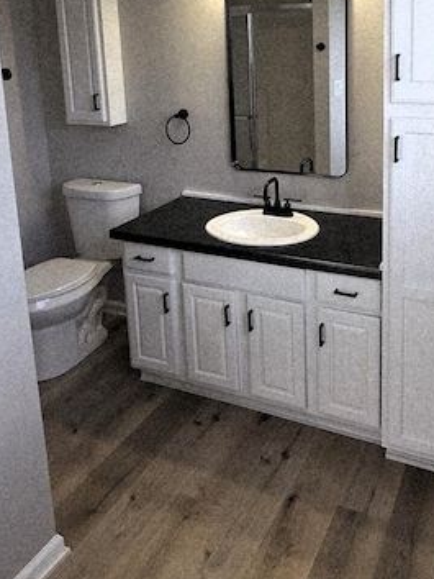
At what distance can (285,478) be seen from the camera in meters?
2.34

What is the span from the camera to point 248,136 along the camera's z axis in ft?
8.79

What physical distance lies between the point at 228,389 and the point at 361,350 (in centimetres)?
69

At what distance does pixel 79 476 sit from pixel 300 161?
1542mm

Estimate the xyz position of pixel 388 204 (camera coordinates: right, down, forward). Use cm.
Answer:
(61, -30, 192)

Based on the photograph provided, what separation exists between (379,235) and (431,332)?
1.63 feet

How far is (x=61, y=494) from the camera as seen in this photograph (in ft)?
7.97

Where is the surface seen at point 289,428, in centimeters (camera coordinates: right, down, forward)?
(33, 54, 258)

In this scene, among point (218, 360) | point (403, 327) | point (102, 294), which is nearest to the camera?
point (403, 327)

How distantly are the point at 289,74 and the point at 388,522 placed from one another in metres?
1.78

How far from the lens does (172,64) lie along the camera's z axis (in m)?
2.77

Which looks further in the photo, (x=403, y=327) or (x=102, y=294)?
(x=102, y=294)

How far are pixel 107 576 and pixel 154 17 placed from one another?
2.30 meters

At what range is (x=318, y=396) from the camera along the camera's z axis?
244 cm

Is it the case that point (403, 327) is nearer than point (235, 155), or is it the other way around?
point (403, 327)

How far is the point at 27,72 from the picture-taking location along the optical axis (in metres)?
3.16

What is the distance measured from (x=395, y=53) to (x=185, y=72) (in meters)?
1.34

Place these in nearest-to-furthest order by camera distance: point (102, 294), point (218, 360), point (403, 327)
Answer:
point (403, 327)
point (218, 360)
point (102, 294)

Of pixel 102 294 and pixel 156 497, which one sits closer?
pixel 156 497

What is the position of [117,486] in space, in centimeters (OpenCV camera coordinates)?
(-34, 67, 243)

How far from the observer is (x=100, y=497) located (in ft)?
7.84

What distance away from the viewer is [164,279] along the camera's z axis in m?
2.63

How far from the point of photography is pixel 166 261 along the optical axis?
2.59 m
